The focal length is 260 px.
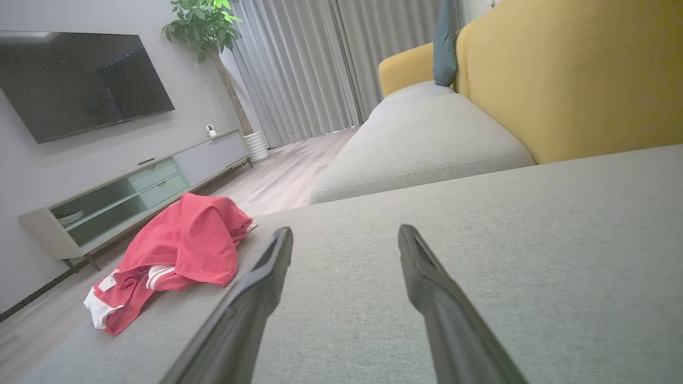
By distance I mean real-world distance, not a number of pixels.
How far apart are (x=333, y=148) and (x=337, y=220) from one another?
2.505 m

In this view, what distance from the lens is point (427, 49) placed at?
2.413 meters

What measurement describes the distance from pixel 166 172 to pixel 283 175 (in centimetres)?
97.7

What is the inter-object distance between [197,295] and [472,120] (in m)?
0.831

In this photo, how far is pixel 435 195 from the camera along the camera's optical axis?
0.385m

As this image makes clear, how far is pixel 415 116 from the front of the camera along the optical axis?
1028mm

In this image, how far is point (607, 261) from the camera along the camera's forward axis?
0.645 feet

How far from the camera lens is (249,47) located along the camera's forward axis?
3.649 metres

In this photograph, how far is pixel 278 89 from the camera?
150.57 inches

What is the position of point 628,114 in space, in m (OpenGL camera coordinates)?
(0.472, 0.162, -0.407)

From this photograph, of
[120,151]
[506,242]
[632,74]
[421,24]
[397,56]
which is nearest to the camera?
[506,242]

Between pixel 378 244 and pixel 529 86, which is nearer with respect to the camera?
pixel 378 244

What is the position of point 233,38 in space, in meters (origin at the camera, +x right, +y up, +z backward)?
(-1.251, 2.035, -3.006)

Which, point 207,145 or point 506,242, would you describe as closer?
point 506,242

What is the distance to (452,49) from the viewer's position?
4.973 feet

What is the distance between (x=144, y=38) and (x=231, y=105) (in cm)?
118.0

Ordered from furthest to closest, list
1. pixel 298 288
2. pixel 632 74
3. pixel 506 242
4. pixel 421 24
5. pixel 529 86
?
pixel 421 24 → pixel 529 86 → pixel 632 74 → pixel 298 288 → pixel 506 242

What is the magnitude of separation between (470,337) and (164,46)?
148.56 inches

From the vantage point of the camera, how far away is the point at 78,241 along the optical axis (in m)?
1.648

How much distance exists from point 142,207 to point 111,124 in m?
0.777

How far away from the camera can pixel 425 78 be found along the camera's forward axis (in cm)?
250.7

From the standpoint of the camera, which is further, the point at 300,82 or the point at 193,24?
the point at 300,82

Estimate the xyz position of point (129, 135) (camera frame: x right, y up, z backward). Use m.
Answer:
(-1.929, 0.703, -2.337)
